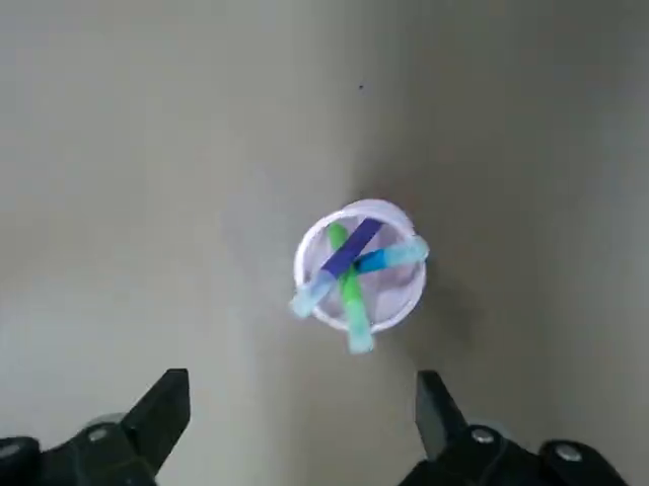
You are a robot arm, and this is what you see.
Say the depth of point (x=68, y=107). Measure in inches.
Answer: 15.1
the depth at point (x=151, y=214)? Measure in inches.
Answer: 15.6
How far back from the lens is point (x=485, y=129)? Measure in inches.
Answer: 12.6
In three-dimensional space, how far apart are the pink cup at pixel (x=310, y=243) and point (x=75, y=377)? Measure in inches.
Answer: 14.8
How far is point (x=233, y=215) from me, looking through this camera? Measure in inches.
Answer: 14.9
